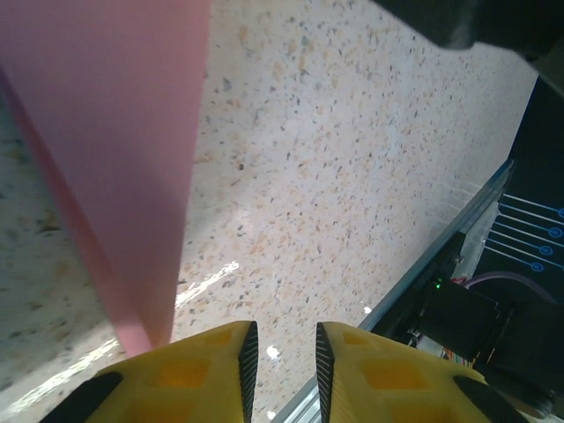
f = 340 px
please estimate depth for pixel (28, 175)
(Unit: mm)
I'd say 67 mm.
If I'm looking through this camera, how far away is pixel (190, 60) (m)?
0.08 m from the camera.
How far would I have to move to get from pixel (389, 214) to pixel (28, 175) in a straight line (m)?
Approximately 0.20 m.
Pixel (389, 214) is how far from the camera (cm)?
It's roughly 22 cm from the lens.
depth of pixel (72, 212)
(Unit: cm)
8 cm, roughly.
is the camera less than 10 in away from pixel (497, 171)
no
